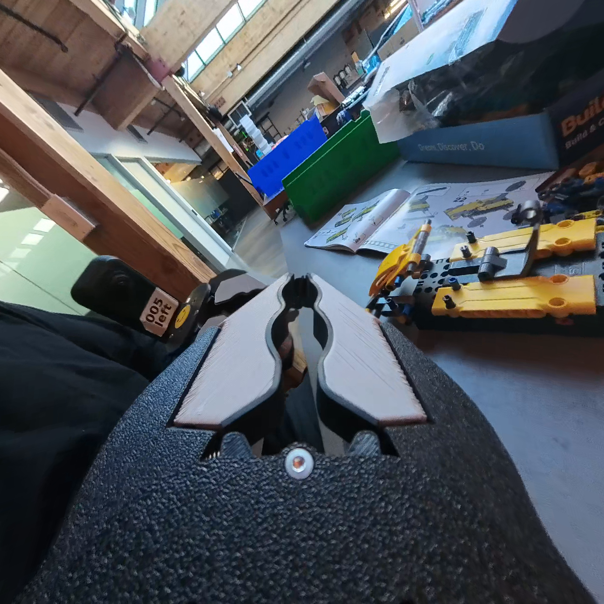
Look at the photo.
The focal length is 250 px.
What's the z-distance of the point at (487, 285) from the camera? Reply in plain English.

The depth is 157 millimeters.

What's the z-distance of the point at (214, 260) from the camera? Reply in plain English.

The depth is 4755 millimeters.

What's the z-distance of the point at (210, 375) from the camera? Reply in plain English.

The depth is 75 millimeters.

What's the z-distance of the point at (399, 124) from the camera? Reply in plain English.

The depth is 386 millimeters.

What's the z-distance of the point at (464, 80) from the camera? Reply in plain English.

The depth is 288 millimeters.

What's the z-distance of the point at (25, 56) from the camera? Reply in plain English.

The depth is 2923 millimeters.

